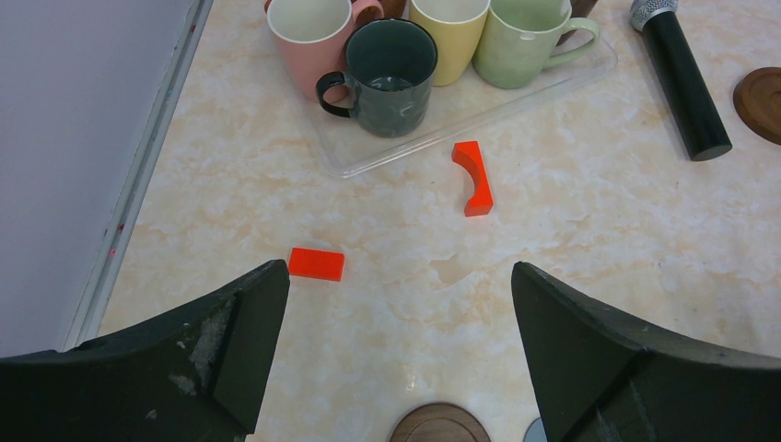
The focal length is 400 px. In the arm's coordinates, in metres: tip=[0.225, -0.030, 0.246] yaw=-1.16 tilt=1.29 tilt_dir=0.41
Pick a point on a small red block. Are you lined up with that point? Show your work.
Small red block: at (318, 264)
Where the gripper would land, going straight down: (393, 346)
Offset right in the image ~ -0.073 m
Offset up in the image ~ 0.073 m
Image right, in the arm's axes = (cos(yaw), sin(yaw)) = (cos(-1.16), sin(-1.16)) = (0.399, -0.917)
Image up, in the arm's axes = (-sin(yaw), cos(yaw)) = (0.917, 0.399)
Move = offset right * image right + offset up * image up = -0.073 * (0.399, -0.917) + 0.073 * (0.917, 0.399) = (0.038, 0.096) m
Goal = tip + move = (0.225, -0.030) + (0.038, 0.096) = (0.263, 0.066) m
Distance to move = sqrt(0.038**2 + 0.096**2) = 0.103 m
Lined up (within 0.02 m)? 0.103 >= 0.02, so no
